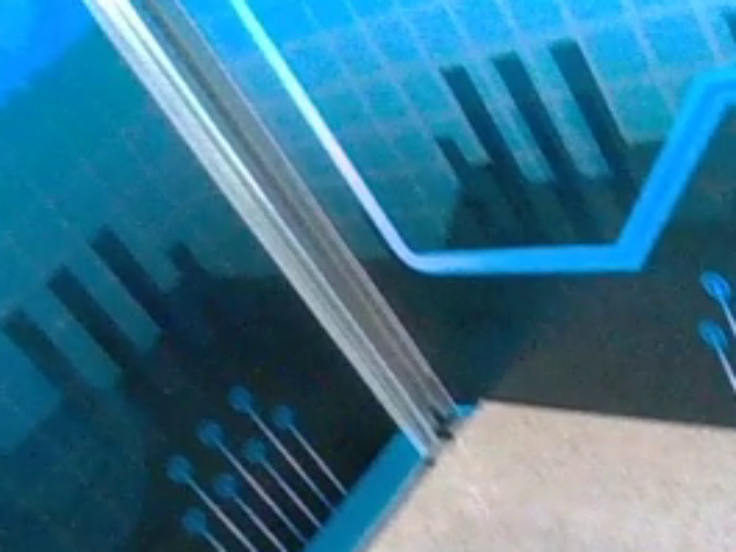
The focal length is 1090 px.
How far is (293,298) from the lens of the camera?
87.9 cm

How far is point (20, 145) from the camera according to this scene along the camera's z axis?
745 millimetres

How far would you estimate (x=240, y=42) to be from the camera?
0.775m

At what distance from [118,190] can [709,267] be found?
0.412 m

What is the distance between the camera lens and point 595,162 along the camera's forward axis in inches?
24.95

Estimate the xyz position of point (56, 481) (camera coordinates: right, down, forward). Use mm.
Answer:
(-215, 143, 752)

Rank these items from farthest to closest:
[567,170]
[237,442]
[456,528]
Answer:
1. [237,442]
2. [456,528]
3. [567,170]

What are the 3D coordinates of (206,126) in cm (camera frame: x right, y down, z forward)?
(-11.6, -10.7, 81.0)

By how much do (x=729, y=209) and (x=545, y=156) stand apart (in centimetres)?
11.8

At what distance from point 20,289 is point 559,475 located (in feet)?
1.294

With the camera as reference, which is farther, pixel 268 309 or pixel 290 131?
pixel 268 309

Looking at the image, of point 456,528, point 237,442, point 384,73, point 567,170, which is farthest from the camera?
point 237,442

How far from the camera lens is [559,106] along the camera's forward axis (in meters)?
0.624

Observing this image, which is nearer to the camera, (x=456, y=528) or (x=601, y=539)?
(x=601, y=539)

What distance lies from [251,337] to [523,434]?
8.85 inches

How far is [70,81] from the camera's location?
77.0 centimetres

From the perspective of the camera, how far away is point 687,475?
2.302ft

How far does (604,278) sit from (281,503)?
334 millimetres

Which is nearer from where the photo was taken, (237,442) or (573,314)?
(573,314)

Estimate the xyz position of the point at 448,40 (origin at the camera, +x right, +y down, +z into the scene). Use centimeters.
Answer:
(4.7, -13.6, 64.6)

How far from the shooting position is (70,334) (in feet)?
2.500

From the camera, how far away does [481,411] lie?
888mm

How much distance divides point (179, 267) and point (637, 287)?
1.107ft
